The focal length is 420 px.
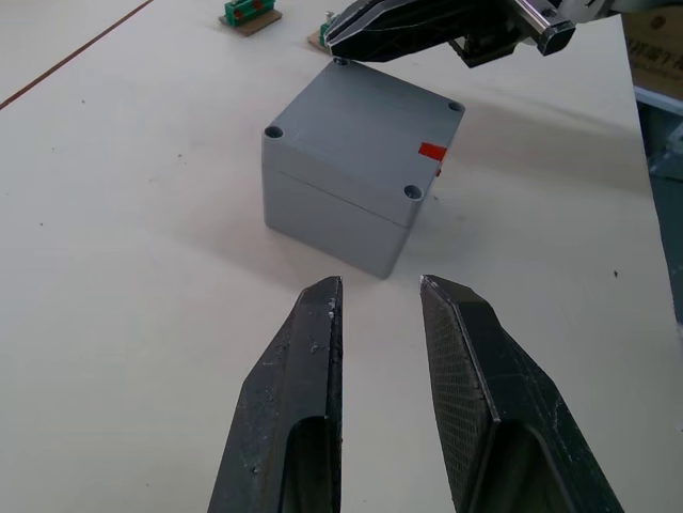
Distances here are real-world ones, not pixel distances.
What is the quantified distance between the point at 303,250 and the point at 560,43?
0.495 ft

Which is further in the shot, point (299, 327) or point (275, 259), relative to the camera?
point (275, 259)

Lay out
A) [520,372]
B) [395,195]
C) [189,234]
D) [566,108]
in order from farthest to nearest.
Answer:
1. [566,108]
2. [189,234]
3. [395,195]
4. [520,372]

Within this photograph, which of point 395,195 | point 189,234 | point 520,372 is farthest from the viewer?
point 189,234

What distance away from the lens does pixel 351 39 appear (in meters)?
0.201

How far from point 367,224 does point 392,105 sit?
62 mm

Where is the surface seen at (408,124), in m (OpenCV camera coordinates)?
(0.030, -0.060, 0.196)

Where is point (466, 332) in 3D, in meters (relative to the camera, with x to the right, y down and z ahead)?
(0.021, 0.013, 0.071)

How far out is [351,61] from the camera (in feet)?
0.703

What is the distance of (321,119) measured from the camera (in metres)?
0.190

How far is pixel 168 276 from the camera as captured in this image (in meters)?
0.201

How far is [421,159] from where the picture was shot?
18.3 centimetres

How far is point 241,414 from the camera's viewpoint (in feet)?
0.207

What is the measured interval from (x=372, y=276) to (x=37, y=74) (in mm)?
247

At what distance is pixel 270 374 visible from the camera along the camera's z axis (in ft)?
0.222

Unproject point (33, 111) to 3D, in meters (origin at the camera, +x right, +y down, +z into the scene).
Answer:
(-0.184, -0.084, 0.245)

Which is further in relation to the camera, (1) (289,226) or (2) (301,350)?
(1) (289,226)

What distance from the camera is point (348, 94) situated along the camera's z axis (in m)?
0.202

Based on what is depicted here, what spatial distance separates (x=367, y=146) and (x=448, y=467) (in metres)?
0.138

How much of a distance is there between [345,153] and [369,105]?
37mm

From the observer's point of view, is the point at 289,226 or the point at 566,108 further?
the point at 566,108

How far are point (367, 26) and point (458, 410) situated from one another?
7.23 inches

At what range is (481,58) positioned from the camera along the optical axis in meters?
0.224
